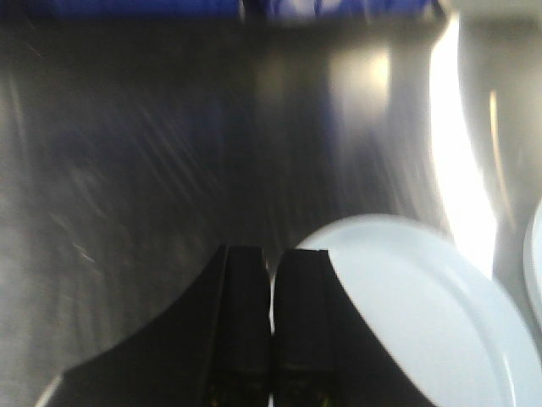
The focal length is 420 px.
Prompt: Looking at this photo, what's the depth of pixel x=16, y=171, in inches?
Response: About 10.7 in

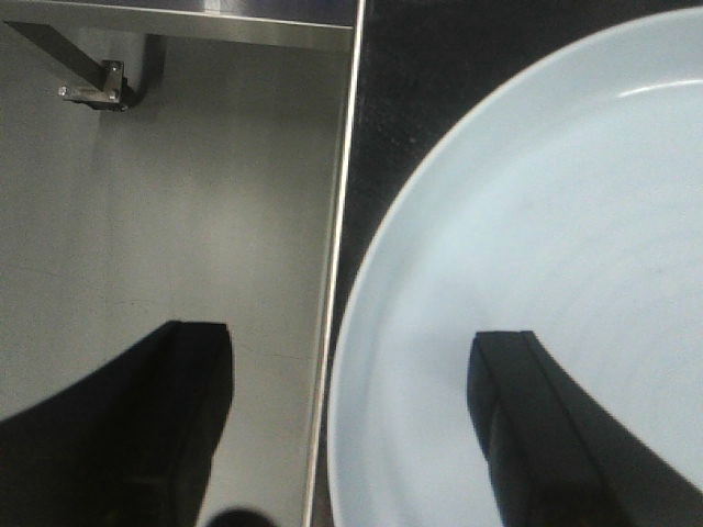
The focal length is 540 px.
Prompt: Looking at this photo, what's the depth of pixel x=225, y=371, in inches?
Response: About 4.3 in

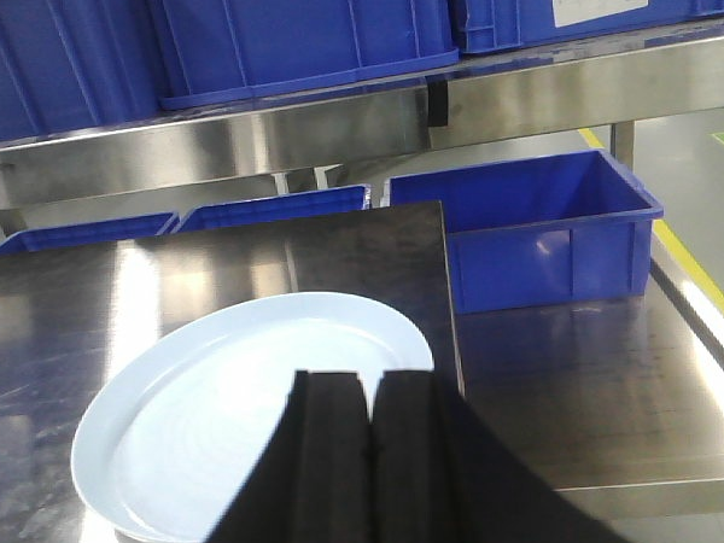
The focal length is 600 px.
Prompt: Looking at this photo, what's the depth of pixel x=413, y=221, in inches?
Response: About 20.4 in

